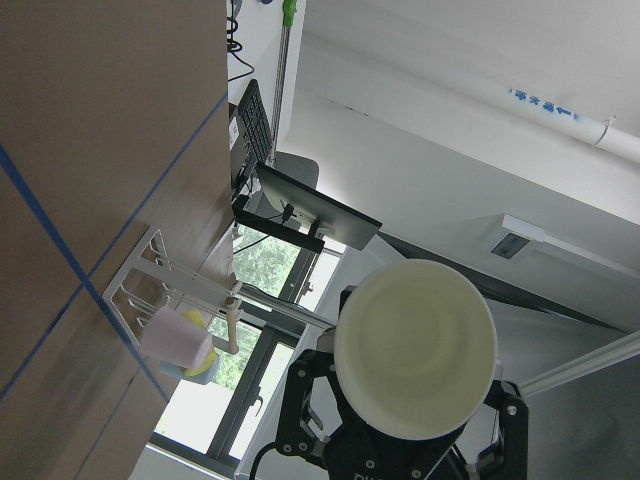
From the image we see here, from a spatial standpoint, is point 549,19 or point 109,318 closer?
point 109,318

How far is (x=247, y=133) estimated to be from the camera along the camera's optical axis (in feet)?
4.233

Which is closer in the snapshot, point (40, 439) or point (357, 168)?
point (40, 439)

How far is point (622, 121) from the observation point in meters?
2.618

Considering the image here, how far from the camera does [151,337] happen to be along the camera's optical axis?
669mm

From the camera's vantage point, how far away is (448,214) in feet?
9.055

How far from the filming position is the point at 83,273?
58.5 cm

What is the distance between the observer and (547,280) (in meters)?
2.913

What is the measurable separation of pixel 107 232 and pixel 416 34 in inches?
96.00

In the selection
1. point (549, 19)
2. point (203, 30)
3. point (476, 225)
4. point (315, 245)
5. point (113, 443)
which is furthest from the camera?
point (476, 225)

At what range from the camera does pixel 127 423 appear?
99.3cm

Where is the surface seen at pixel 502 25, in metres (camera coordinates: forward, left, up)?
(2.446, -0.959, 1.146)

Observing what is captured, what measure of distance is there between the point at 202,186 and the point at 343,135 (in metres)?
1.784

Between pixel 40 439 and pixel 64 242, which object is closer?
pixel 64 242

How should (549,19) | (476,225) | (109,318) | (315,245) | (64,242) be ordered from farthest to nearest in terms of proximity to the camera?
(476,225), (549,19), (315,245), (109,318), (64,242)

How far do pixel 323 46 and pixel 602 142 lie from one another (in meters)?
1.533

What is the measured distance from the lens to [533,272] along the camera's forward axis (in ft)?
9.513

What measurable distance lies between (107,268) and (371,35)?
218.3 centimetres

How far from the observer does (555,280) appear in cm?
288.3

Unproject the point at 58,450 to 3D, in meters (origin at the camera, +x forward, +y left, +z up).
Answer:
(0.714, 0.404, -0.321)

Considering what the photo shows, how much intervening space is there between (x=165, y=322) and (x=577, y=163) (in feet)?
7.794

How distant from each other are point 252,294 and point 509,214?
67.52 inches

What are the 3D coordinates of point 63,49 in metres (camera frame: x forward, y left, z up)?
(0.405, 0.225, 0.169)
